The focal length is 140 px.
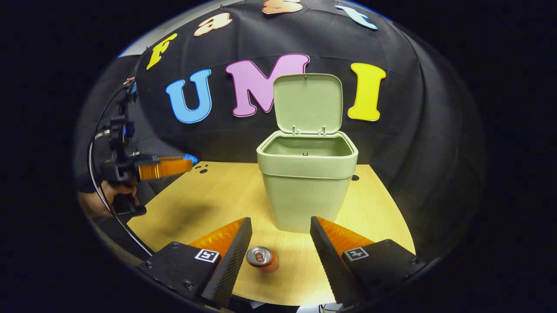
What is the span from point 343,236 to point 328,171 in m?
0.143

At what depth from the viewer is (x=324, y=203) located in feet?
0.843

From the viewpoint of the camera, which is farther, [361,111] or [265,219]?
[361,111]

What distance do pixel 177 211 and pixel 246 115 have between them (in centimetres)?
56.7

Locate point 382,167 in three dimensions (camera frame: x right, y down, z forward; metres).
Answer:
(0.573, 0.038, 0.614)

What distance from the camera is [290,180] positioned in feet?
0.825

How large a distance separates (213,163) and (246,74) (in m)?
0.649

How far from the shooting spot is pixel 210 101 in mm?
536

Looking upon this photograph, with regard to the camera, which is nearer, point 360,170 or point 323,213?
point 323,213

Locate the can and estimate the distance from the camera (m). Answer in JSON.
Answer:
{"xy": [261, 257], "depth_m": 0.189}

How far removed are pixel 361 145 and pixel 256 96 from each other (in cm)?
53.5

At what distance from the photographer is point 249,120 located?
0.591m

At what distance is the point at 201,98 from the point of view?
1.717 ft

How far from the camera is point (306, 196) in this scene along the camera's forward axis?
0.855 ft

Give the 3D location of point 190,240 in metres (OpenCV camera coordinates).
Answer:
(-0.285, 0.293, 0.310)

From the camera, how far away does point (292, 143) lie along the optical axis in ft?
1.346

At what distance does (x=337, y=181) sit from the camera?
0.741 ft

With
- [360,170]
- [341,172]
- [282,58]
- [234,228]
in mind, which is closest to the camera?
[234,228]
